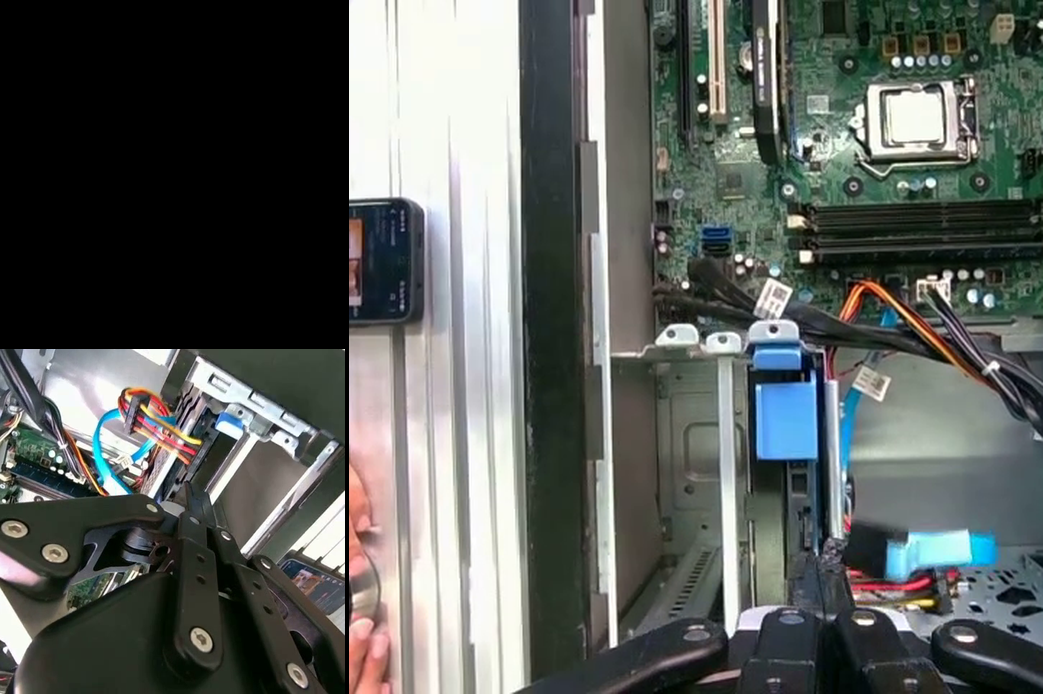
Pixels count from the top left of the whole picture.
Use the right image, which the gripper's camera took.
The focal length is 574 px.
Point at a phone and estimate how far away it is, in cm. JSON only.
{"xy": [370, 261], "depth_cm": 35.5}
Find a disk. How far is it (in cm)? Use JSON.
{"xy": [785, 405], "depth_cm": 19.8}
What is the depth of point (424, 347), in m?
0.36
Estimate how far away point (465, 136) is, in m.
0.37
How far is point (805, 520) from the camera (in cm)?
20.3
